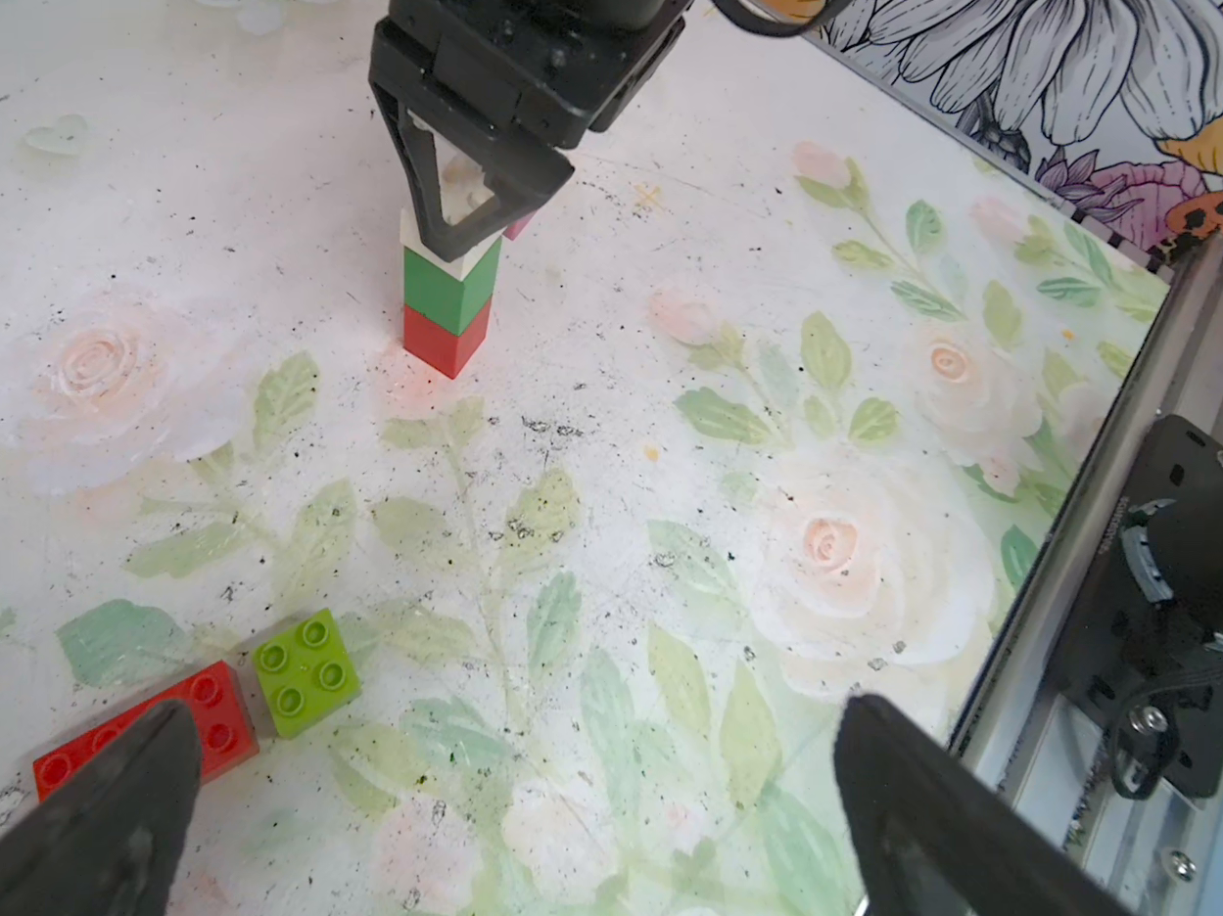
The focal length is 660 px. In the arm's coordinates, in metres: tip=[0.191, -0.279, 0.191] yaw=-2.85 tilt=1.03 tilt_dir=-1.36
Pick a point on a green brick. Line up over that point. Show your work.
Green brick: at (302, 661)
Going straight down, the gripper lands at: (463, 780)
Gap right in the image ≈ -0.062 m
Gap up in the image ≈ 0.034 m
Image right, in the arm's axes = (cos(yaw), sin(yaw)) = (cos(-2.85), sin(-2.85)) = (-0.958, -0.287)
Image up, in the arm's axes = (-sin(yaw), cos(yaw)) = (0.287, -0.958)
Move = gap right × image right + gap up × image up = -0.062 × (-0.958, -0.287) + 0.034 × (0.287, -0.958) = (0.069, -0.015) m
Goal = tip + move = (0.191, -0.279) + (0.069, -0.015) = (0.260, -0.294) m
Distance to move = √(0.069² + (-0.015)²) = 0.071 m
Lined up to begin with (within 0.02 m)? 0.071 ≥ 0.02, so no
